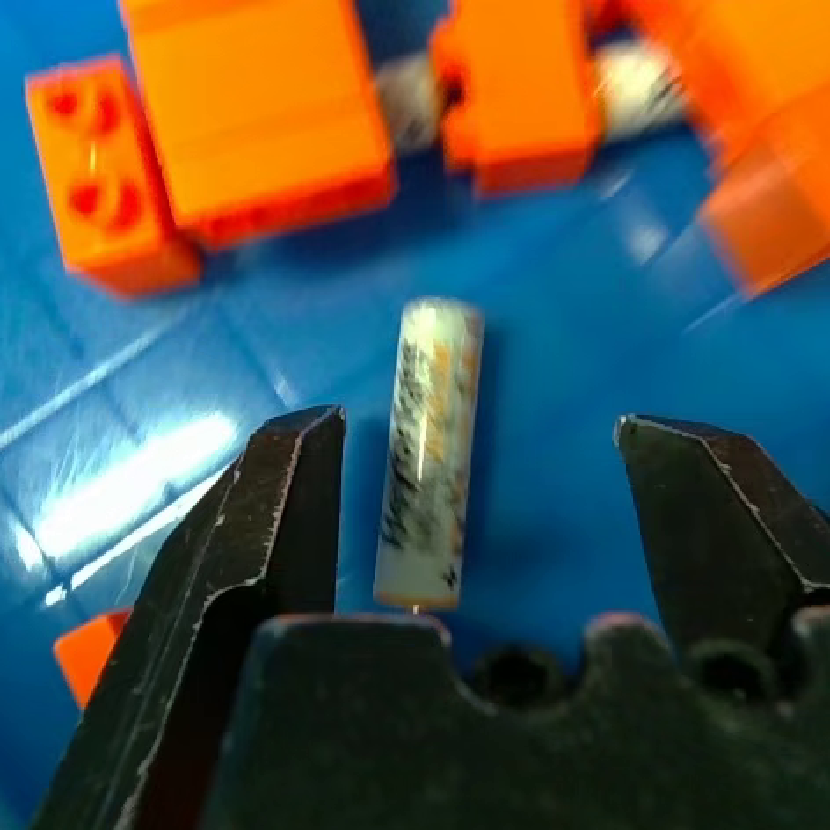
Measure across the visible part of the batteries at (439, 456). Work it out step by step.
Physical span ≈ 1.3 cm
Edge pixels: (390, 452), (470, 460)
Span in the image = √((470 − 390)² + (460 − 452)²) = 80 px
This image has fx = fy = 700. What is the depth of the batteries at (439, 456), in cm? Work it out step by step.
Depth = focal length × physical span / span in the image = 700 × 1.3 / 80 = 11.4 cm
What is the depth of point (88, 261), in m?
0.101
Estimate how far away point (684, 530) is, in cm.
9.5
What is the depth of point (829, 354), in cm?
11.5
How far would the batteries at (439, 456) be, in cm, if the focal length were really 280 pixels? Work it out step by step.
Depth = focal length × physical span / span in the image = 280 × 1.3 / 80 = 4.5 cm
